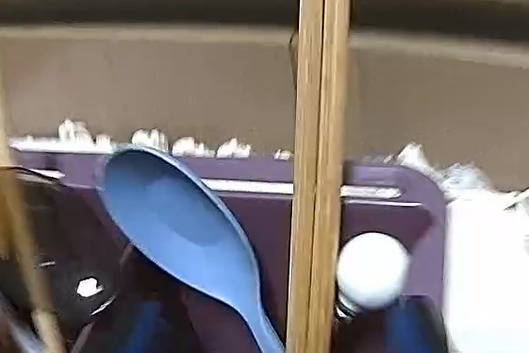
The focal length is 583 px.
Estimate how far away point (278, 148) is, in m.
0.320
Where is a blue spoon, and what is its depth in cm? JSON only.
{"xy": [185, 225], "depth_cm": 17.4}
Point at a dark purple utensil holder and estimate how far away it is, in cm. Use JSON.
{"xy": [392, 206], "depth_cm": 15.6}
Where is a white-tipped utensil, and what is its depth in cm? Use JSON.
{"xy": [370, 267], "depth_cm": 14.0}
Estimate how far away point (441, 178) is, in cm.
28.3
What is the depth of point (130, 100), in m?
0.343
